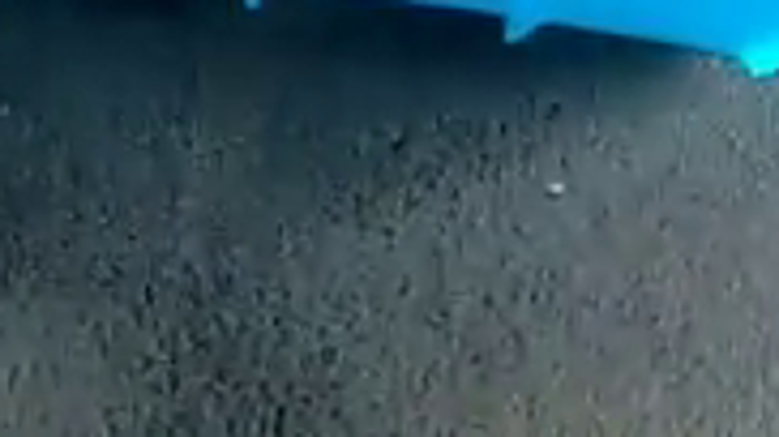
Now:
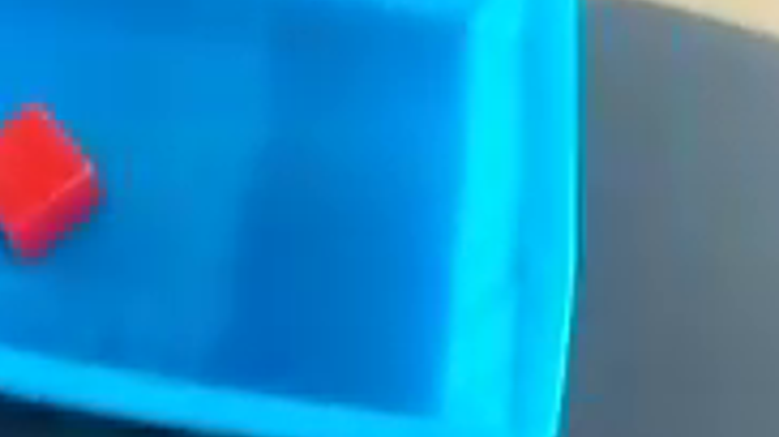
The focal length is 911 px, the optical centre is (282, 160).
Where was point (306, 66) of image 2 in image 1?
out of view
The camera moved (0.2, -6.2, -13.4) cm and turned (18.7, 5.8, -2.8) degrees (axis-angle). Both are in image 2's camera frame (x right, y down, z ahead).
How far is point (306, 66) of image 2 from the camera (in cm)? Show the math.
Match in image 1: out of view, so can't triangulate
Depth ≈ 30.7 cm
